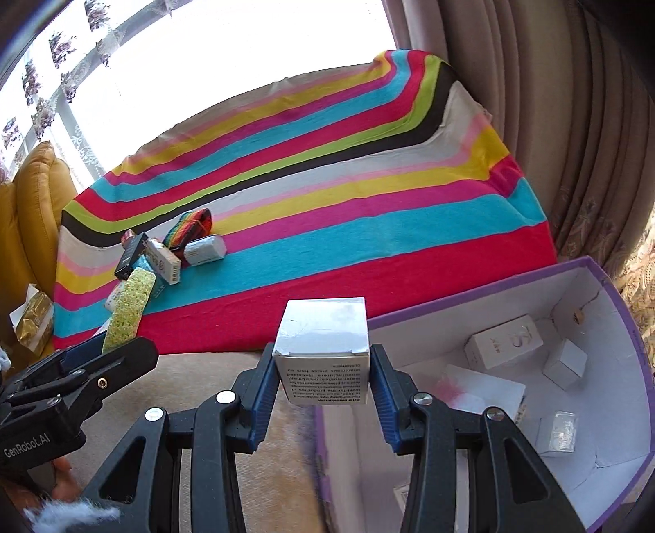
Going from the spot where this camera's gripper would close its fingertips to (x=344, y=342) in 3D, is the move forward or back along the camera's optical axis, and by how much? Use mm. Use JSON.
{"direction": "back", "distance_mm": 29}

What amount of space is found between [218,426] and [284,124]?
23.10 inches

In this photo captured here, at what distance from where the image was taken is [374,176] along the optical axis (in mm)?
320

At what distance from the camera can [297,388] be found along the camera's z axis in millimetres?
109

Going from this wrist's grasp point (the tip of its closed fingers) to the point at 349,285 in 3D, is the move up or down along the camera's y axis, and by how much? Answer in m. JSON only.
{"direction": "up", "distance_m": 0.035}

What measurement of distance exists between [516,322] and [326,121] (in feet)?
1.633

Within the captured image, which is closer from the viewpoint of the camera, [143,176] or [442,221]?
[442,221]

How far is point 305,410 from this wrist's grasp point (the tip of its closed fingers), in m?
0.071

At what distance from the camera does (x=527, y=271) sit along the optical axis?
0.572 ft

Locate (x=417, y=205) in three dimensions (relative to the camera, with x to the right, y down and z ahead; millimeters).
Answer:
(107, -89, 262)

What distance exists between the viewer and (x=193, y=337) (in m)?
0.219

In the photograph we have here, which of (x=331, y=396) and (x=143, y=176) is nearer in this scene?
(x=331, y=396)

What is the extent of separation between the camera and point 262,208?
0.336 meters

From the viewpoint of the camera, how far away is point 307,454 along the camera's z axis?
136mm

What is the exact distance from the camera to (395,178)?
1.008ft

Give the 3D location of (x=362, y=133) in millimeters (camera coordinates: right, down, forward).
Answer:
(75, -281, 406)

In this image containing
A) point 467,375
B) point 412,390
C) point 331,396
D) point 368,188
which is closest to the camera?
point 412,390

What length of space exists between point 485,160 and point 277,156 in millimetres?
375

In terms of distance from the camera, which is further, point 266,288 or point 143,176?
point 143,176

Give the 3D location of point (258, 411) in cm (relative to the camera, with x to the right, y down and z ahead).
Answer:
(-2.1, 4.2, 7.3)

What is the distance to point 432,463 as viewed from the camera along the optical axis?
0.047 meters

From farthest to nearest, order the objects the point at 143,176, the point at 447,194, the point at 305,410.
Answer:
1. the point at 143,176
2. the point at 447,194
3. the point at 305,410

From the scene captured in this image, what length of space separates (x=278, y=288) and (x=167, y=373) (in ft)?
0.410

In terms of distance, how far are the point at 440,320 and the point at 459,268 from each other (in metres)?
0.048

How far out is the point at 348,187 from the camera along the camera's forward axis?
0.317 meters

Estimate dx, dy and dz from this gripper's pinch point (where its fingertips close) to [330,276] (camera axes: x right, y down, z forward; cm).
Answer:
(0.6, -4.4, 9.6)

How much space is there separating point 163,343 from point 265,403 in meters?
0.204
